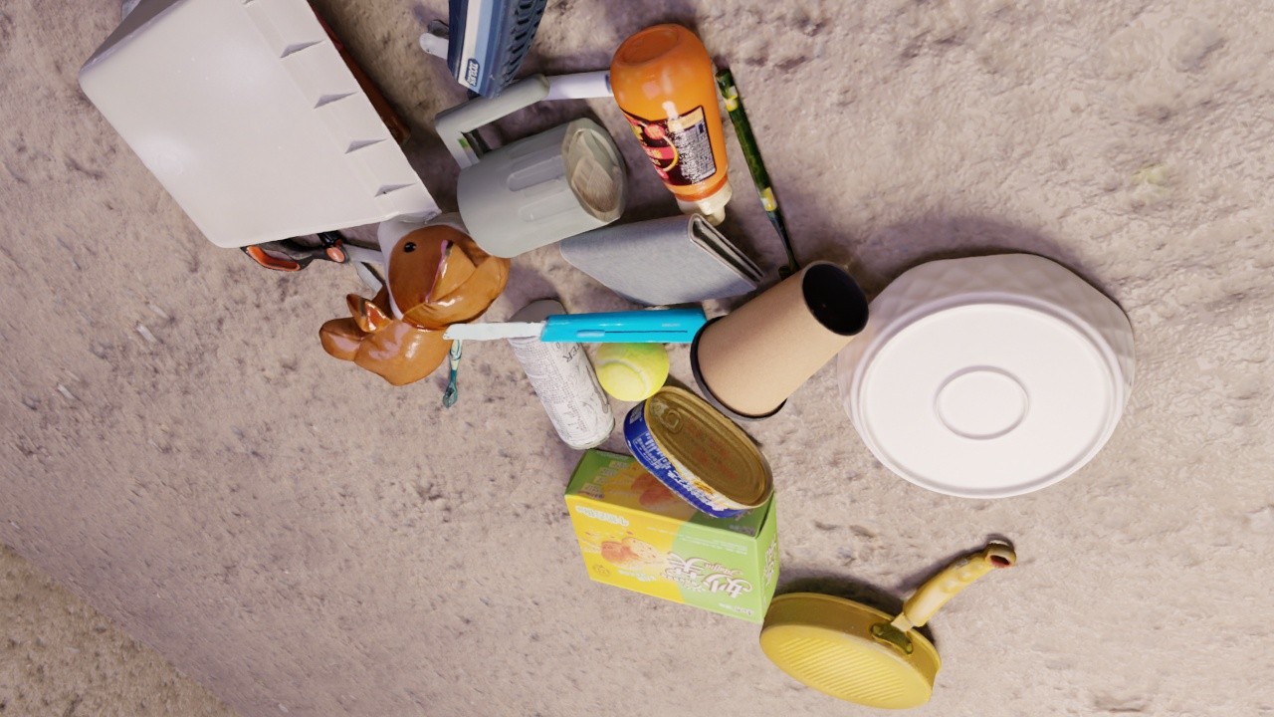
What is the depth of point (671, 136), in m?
0.595
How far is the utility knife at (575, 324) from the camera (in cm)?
75.7
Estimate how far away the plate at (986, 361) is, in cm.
66.3
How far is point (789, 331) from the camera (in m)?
0.650
